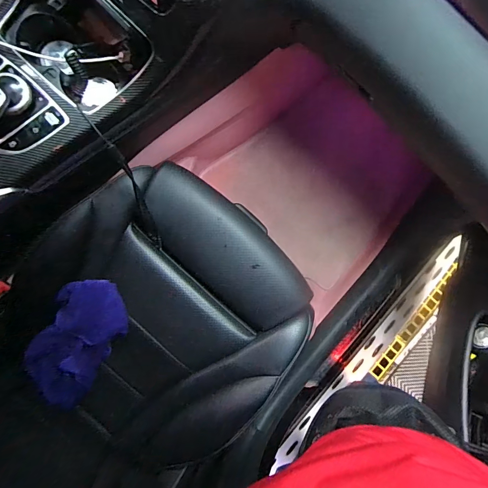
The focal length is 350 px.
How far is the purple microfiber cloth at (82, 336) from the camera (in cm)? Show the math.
Opposite edges: (114, 283), (41, 396)
Physical size ≈ 24.0 cm
Size in pixels = √((114 - 41)² + (396 - 283)²) = 135 px
Depth = focal length · physical size / size in pixels = 350 · 24.0 / 135 = 62.2 cm
